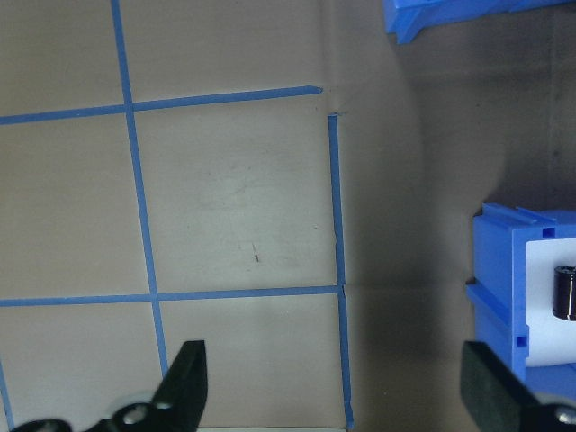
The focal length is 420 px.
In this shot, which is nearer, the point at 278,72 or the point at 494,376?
the point at 494,376

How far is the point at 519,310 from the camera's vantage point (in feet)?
1.180

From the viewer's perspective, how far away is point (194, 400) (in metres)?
0.128

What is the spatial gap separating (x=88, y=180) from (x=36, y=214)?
8.7 centimetres

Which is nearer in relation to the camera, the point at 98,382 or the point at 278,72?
the point at 278,72

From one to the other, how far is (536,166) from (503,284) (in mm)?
154

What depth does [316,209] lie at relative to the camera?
49.4 cm

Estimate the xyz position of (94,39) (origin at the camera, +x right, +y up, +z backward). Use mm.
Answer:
(-230, 207, -485)

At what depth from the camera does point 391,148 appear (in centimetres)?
47.3

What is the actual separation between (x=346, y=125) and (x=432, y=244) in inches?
6.71

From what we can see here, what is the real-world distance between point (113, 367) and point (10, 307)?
0.161 meters

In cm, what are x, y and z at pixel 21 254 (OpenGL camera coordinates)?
(-35.3, -4.9, -54.3)

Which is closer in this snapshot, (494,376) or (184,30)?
(494,376)

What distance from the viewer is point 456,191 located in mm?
474

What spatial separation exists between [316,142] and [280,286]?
7.10 inches

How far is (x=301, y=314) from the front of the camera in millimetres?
518

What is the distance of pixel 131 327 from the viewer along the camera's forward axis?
54.5 cm

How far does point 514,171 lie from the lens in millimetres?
464

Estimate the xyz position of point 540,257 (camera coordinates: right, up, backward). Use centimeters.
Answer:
(26.9, -4.5, -45.0)

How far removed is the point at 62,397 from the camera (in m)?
0.575

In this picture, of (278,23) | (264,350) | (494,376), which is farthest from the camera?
(264,350)

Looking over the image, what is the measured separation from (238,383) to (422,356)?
0.775ft

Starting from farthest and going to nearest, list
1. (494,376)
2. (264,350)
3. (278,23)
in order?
(264,350)
(278,23)
(494,376)
